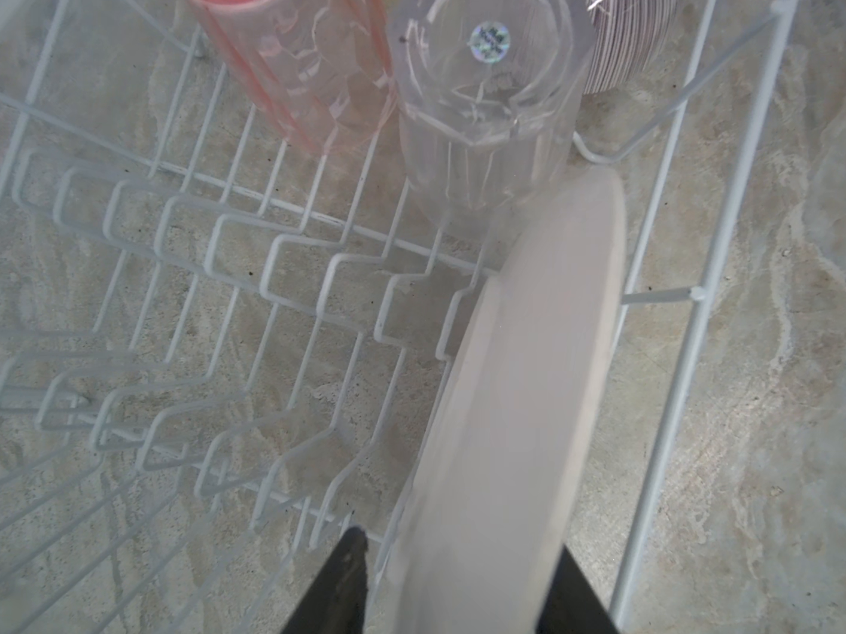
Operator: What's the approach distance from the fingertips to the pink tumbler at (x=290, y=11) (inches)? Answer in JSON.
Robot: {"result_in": 4.7}
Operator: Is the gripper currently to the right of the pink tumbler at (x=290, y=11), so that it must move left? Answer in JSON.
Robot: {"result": true}
